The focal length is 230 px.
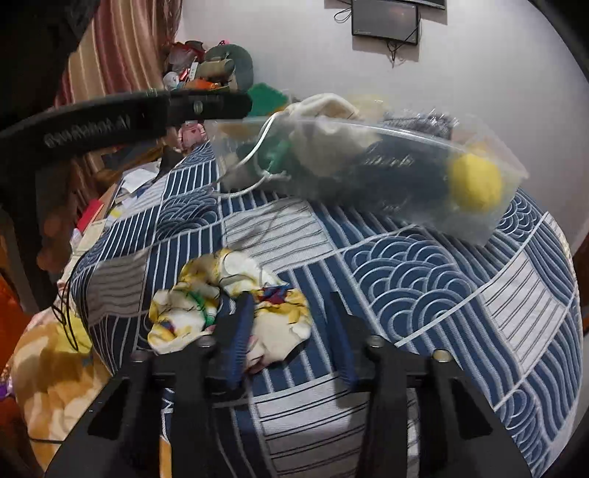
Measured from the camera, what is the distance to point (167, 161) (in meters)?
0.623

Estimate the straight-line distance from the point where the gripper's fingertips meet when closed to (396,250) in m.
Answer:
0.078

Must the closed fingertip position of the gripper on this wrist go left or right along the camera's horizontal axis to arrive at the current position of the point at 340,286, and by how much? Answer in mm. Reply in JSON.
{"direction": "right", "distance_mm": 29}

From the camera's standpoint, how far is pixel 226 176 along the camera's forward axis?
0.689ft

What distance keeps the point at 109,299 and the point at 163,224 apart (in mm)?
93

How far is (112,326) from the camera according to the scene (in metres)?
0.123

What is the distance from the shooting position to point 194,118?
0.093 m

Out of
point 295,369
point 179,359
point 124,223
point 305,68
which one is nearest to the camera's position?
point 179,359

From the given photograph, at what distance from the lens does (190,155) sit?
1.046 feet

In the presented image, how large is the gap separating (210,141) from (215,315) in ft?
0.492

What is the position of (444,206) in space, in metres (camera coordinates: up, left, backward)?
(0.025, -0.105, -0.127)

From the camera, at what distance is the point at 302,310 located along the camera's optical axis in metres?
0.113

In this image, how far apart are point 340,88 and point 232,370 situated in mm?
1601

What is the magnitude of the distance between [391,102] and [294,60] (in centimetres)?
71.1

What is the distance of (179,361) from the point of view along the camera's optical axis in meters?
0.067

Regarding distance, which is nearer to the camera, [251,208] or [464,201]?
[464,201]

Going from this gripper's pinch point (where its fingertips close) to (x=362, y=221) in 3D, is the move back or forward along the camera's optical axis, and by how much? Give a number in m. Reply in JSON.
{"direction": "forward", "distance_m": 0.032}

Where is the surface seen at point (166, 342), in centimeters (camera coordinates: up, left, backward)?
(-4.7, 5.8, -9.1)

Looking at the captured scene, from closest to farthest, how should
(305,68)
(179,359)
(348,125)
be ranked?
(179,359) < (348,125) < (305,68)

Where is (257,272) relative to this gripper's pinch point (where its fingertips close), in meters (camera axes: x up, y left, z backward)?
(0.020, 0.019, -0.002)

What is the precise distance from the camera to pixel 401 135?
0.110 meters

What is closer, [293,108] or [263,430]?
[263,430]

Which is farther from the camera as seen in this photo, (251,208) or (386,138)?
(251,208)

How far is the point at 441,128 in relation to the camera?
11.3 cm

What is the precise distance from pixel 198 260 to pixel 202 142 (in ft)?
3.288

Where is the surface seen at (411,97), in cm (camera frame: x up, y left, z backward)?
(89.5, -75.2, -102.4)

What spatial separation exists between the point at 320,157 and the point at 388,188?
5.2cm
